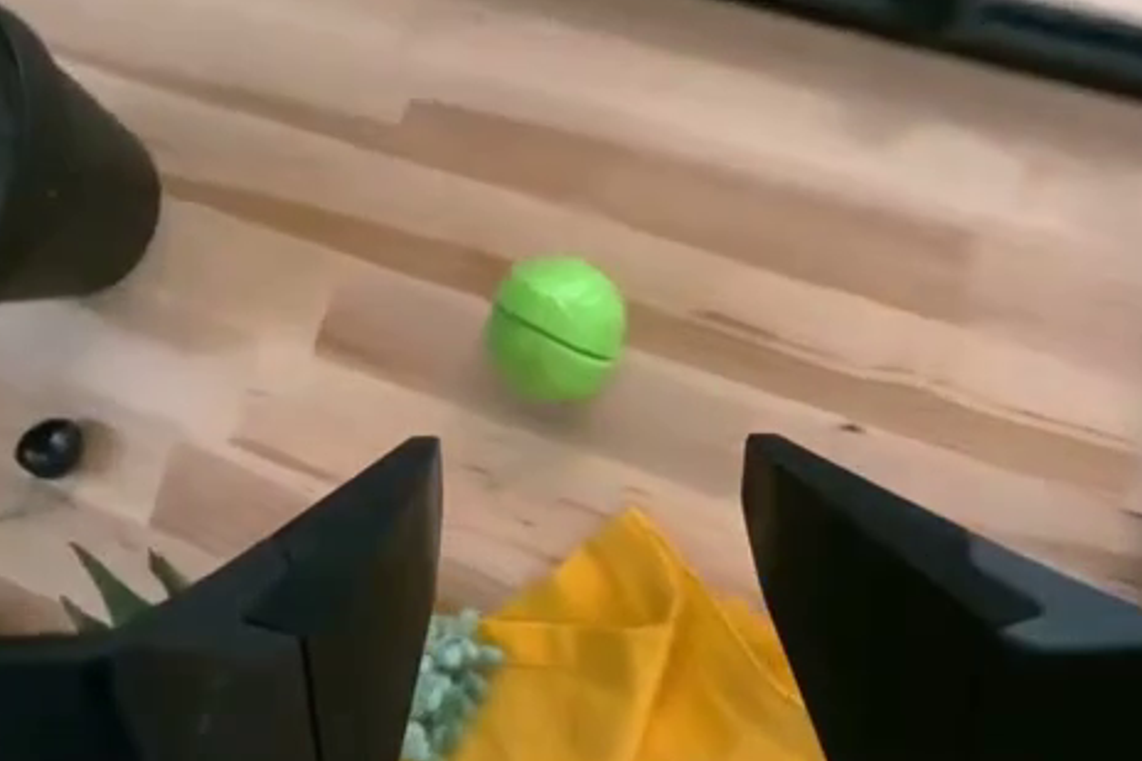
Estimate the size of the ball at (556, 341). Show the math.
Physical size ≈ 5.1 cm
Endpoints: (556, 257), (556, 400)
Size in the image = 400 − 257 = 143 px
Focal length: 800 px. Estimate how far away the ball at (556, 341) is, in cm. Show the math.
Distance from the camera = focal length × physical size ÷ size in the image = 800 × 5.1 ÷ 143 = 28.5 cm
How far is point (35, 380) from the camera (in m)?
0.344
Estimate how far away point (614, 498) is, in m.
0.309
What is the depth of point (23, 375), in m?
0.345
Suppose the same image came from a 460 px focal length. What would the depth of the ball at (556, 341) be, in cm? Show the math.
Distance from the camera = focal length × physical size ÷ size in the image = 460 × 5.1 ÷ 143 = 16.4 cm
